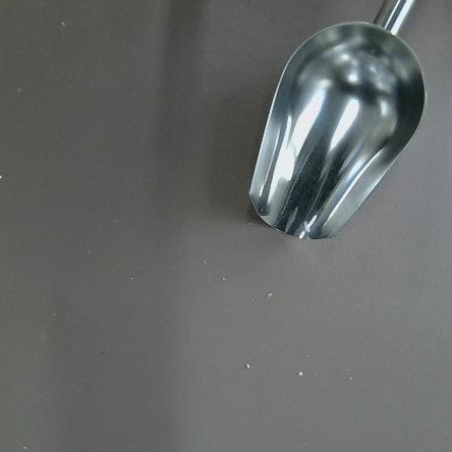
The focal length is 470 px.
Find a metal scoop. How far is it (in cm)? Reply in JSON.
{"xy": [347, 106], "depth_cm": 32.3}
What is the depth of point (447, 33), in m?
0.35
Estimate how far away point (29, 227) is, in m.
0.34
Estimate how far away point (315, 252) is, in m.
0.35
